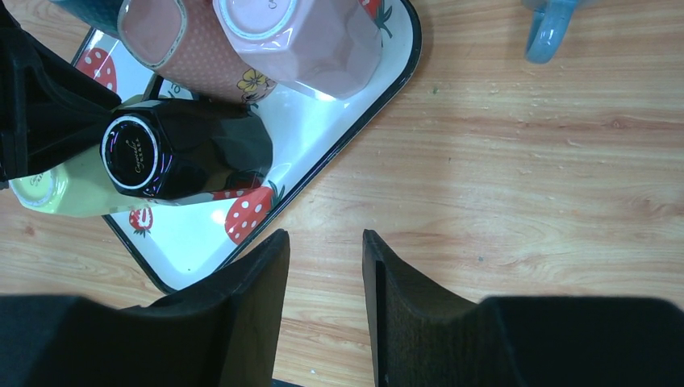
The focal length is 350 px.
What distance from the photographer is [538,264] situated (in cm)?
25.9

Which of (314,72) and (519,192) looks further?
(519,192)

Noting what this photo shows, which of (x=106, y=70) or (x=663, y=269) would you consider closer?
(x=663, y=269)

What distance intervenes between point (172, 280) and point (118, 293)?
0.096 metres

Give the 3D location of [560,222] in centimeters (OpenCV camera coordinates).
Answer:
(16.2, 2.2, 25.1)

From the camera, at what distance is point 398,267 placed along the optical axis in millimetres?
98

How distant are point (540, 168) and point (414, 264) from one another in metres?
0.120

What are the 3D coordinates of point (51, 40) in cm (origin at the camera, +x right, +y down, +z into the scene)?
(-32.0, -16.8, 38.2)

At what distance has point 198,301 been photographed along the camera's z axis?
7.3cm

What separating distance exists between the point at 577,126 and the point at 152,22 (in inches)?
11.39

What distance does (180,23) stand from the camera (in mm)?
206

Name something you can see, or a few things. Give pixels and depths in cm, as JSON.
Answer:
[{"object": "tray", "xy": [193, 243], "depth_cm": 35.3}, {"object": "light blue handle", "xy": [548, 27], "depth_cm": 18.0}]

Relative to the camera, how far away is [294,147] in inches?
12.02

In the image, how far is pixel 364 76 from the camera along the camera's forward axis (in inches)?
10.26

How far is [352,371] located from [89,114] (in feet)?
0.974

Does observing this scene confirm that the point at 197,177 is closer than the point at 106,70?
Yes

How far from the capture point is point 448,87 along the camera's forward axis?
10.34 inches

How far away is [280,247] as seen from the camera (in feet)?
0.396
